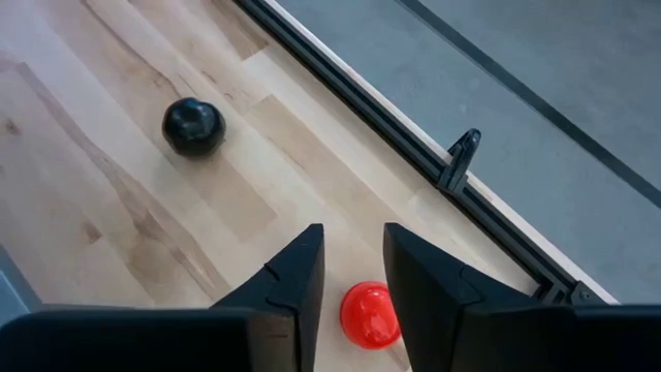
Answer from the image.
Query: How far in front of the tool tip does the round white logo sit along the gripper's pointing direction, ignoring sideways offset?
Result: Not in the image.
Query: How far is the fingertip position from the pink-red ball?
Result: 18.5 cm.
